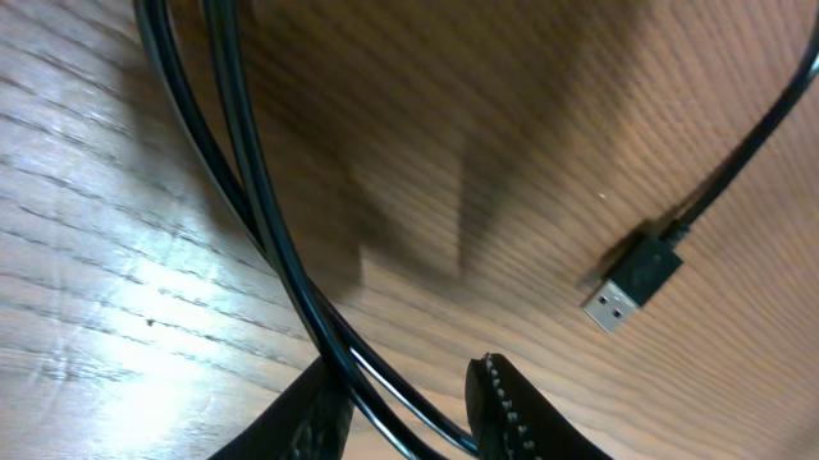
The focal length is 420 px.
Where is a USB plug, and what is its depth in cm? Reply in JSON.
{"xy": [644, 268], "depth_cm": 13.2}
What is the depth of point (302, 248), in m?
0.10
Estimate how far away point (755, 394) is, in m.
0.25
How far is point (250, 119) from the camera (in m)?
0.07
